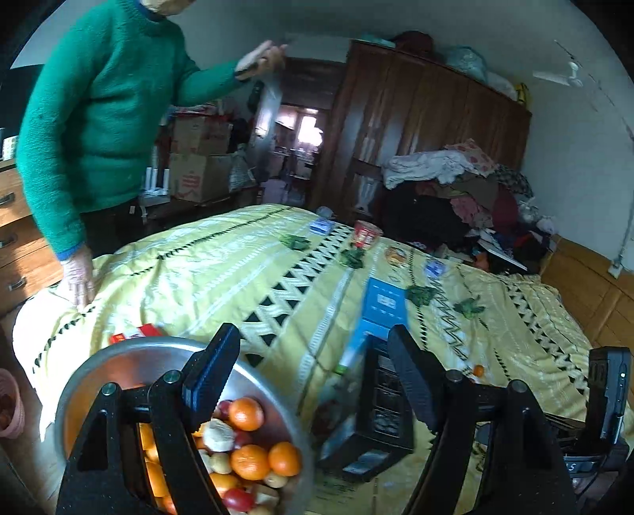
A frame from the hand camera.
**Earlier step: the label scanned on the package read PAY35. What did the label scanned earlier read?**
PAY35

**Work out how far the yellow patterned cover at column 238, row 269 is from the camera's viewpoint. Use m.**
0.654 m

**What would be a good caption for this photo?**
A person in a green sweater stands by a bed holding a bowl of fruit and scattered items, with robot grippers in front.

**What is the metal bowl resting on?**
The metal bowl is resting on the bed.

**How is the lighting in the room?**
Fairly dim, with a bright spot in the far doorway

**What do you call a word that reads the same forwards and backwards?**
A palindrome

